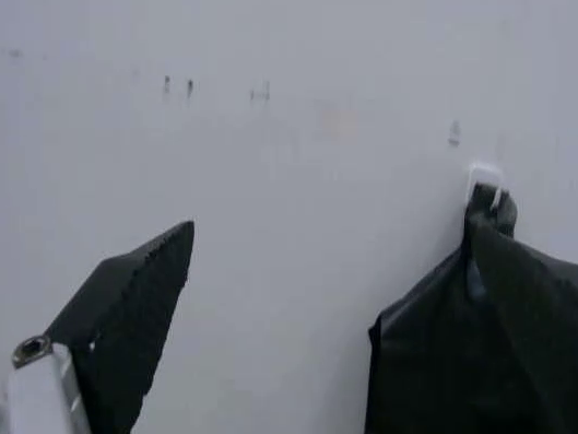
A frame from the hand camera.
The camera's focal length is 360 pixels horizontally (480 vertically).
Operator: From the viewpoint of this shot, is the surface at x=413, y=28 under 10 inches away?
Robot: no
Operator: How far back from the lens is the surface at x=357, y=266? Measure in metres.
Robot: 0.493 metres
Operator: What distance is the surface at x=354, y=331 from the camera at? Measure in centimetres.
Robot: 49.3 centimetres
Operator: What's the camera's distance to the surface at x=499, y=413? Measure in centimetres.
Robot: 44.6 centimetres
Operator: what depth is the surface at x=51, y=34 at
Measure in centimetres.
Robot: 46.3 centimetres
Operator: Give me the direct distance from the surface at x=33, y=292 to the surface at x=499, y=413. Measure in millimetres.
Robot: 617 millimetres
